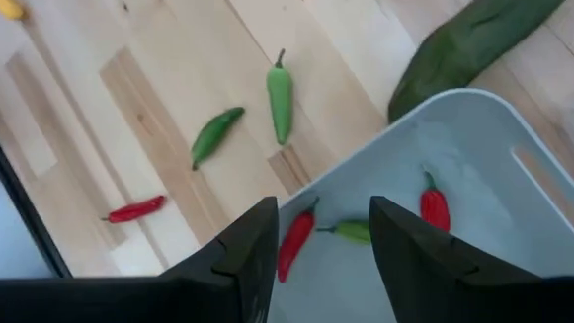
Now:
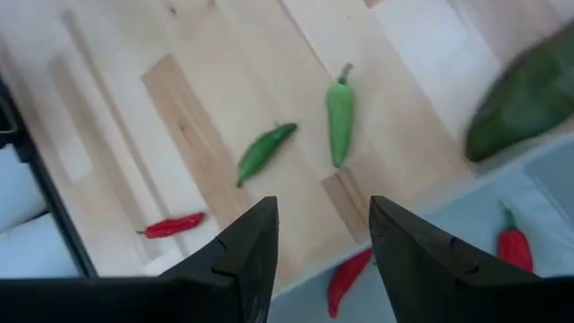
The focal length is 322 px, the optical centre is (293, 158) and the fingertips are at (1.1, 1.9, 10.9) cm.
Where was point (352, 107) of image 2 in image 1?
[291, 89]
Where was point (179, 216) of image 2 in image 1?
[141, 201]
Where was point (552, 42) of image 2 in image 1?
[451, 23]
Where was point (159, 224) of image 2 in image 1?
[122, 209]
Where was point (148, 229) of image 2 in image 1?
[111, 215]
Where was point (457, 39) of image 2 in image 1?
[379, 25]
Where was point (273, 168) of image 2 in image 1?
[223, 150]
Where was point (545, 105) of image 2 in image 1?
[445, 76]
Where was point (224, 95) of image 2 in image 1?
[177, 85]
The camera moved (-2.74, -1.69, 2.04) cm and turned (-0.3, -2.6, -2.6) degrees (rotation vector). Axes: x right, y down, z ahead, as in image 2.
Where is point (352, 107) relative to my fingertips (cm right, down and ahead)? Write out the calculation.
In image 1: (291, 89)
Lens distortion: small
Corrected for the turn = (291, 89) rotated by (0.3, 2.6, 2.6) degrees = (309, 87)
Disparity in x = 309 - 352 = -43 px
Pixels from centre = 309 - 293 = 16 px
Depth = (focal length × move right - pixels from centre × move ahead) / disparity = (322 × (-2.74) - 16 × 2.04) / (-43) = (-882.28 - 32.64) / (-43) = -914.92 / (-43) = 21.3 cm
Right of the camera = (x - centre x) × depth / focal length = (352 - 293) × 21.3 / 322 = 3.9 cm
Down from the camera = (y - centre y) × depth / focal length = (107 - 158) × 21.3 / 322 = -3.4 cm
Offset = (right, down, depth) - fingertips = (3.9, -3.4, 21.3) - (1.1, 1.9, 10.9) = (2.8, -5.3, 10.4) cm
Between the fingers? no
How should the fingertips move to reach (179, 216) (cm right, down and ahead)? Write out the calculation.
In image 1: (141, 201)
Lens distortion: small
Corrected for the turn = (141, 201) rotated by (0.3, 2.6, 2.6) degrees = (157, 192)
Disparity in y = 192 - 216 = -24 px
Pixels from centre = 192 - 158 = 34 px
Depth = (focal length × move down - pixels from centre × move ahead) / disparity = (322 × (-1.69) - 34 × 2.04) / (-24) = (-544.18 - 69.36) / (-24) = -613.54 / (-24) = 25.6 cm
Right of the camera = (x - centre x) × depth / focal length = (179 - 293) × 25.6 / 322 = -9.1 cm
Down from the camera = (y - centre y) × depth / focal length = (216 - 158) × 25.6 / 322 = 4.6 cm
Offset = (right, down, depth) - fingertips = (-9.1, 4.6, 25.6) - (1.1, 1.9, 10.9) = (-10.2, 2.7, 14.7) cm
Between the fingers? no
